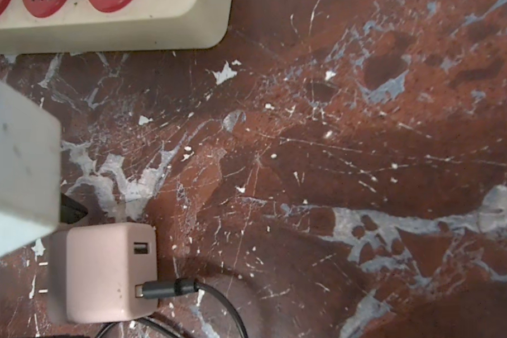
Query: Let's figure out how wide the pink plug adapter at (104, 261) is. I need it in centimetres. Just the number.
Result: 4.9
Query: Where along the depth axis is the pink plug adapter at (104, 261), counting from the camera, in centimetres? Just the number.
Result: 16.9
